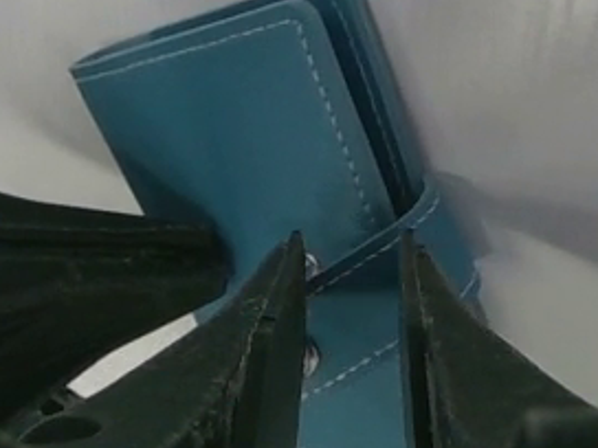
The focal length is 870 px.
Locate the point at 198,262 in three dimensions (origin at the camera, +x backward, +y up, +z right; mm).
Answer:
(-187, -8, -21)

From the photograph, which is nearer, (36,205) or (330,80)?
(330,80)

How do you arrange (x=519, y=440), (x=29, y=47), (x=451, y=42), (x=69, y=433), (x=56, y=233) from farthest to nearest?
(x=29, y=47) > (x=56, y=233) > (x=451, y=42) > (x=69, y=433) > (x=519, y=440)

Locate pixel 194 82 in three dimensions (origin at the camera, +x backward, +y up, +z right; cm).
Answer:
(-17.1, 2.8, -2.0)

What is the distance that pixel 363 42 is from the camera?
15.3cm

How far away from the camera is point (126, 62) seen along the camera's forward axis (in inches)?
7.14

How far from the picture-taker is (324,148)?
15.9 cm

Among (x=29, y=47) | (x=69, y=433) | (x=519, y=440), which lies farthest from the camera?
(x=29, y=47)

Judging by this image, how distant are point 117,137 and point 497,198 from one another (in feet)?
0.284

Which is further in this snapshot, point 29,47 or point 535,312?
point 29,47

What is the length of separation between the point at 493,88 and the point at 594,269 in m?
0.038

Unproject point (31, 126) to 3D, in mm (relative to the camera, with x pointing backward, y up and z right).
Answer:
(-246, 28, -74)

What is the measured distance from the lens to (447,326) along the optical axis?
0.105 m

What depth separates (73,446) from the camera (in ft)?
0.238

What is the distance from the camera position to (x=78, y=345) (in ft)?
0.609

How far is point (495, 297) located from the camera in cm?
17.1

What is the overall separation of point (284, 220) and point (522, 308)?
50 millimetres

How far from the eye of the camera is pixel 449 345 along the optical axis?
0.322ft

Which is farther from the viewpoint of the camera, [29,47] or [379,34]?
[29,47]

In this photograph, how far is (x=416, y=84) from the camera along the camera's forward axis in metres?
0.156

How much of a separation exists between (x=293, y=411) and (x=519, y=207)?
0.054 metres

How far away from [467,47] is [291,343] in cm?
5.8

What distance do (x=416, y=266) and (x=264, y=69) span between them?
0.163 feet
